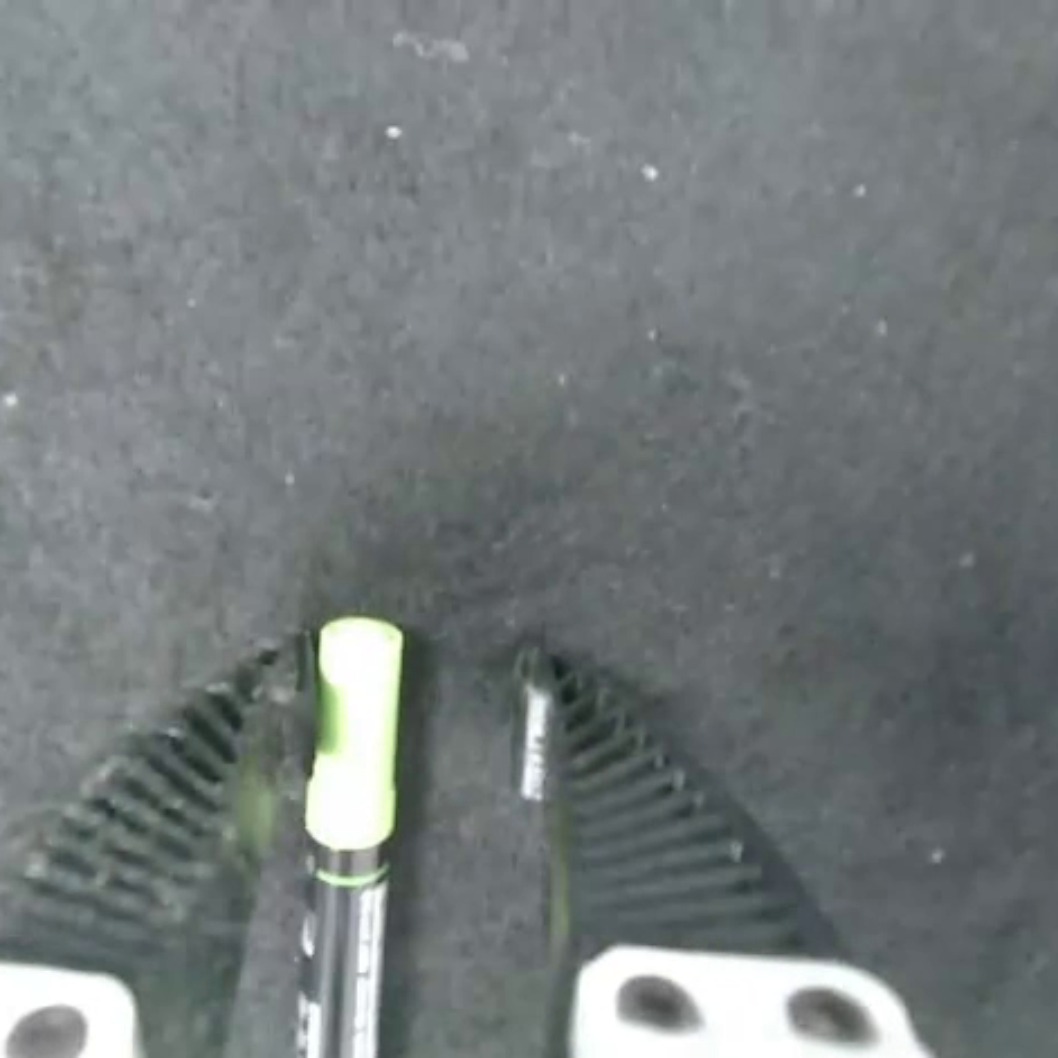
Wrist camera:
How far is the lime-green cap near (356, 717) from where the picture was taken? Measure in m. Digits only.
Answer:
0.117
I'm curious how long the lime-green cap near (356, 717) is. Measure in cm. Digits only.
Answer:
2.7
